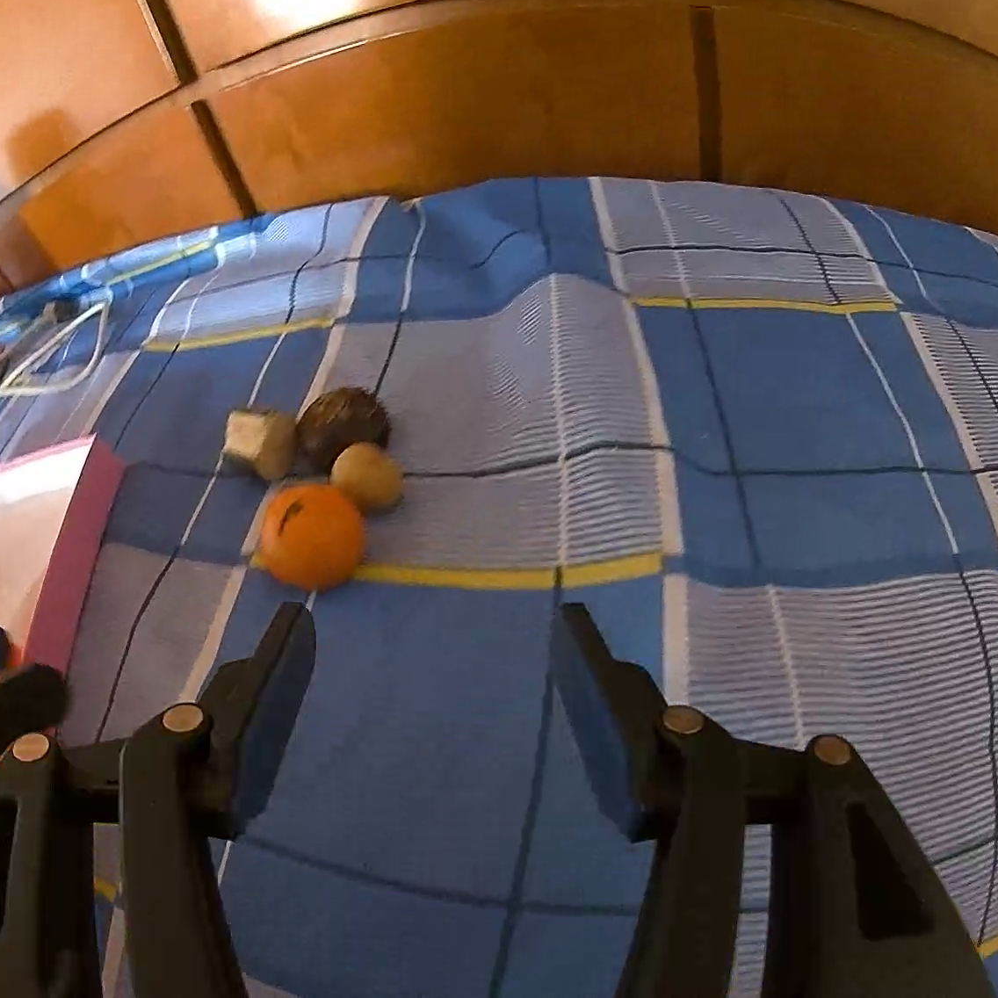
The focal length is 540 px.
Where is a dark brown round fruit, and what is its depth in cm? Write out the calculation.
Position in the image: (347, 416)
Endpoints: (300, 444), (383, 406)
Span in the image = sqrt((383 - 300)^2 + (444 - 406)^2) = 91 px
Real span: about 4.0 cm
Depth = focal length * real span / span in the image = 540 * 4.0 / 91 = 23.7 cm
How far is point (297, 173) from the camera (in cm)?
39.2
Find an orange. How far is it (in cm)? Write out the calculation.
Position in the image: (313, 528)
Endpoints: (260, 537), (365, 537)
Span in the image = 365 - 260 = 105 px
Real span: about 3.9 cm
Depth = focal length * real span / span in the image = 540 * 3.9 / 105 = 20.1 cm
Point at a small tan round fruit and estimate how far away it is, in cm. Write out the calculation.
Position in the image: (372, 480)
Endpoints: (342, 453), (396, 501)
Span in the image = sqrt((396 - 342)^2 + (501 - 453)^2) = 72 px
Real span: about 2.9 cm
Depth = focal length * real span / span in the image = 540 * 2.9 / 72 = 21.8 cm
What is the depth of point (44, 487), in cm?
28.1
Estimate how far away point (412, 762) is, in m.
0.15
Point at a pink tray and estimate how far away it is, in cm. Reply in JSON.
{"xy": [15, 531], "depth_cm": 26.8}
